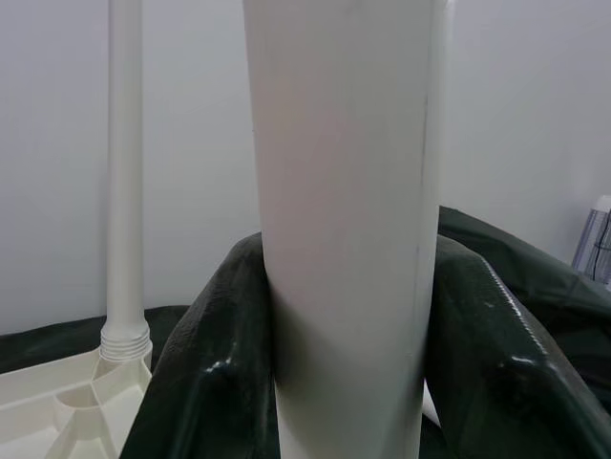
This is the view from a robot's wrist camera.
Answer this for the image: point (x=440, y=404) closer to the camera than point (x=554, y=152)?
yes

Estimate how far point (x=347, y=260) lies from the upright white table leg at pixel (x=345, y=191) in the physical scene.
Straight line: 1.1 cm.

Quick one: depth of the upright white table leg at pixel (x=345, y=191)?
That's 6.0 cm.

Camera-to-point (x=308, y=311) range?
The depth is 6.7 cm.

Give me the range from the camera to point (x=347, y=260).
Approximately 6.2 cm.

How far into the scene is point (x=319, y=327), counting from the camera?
6.7 cm.

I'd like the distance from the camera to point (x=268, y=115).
About 6.2 cm.

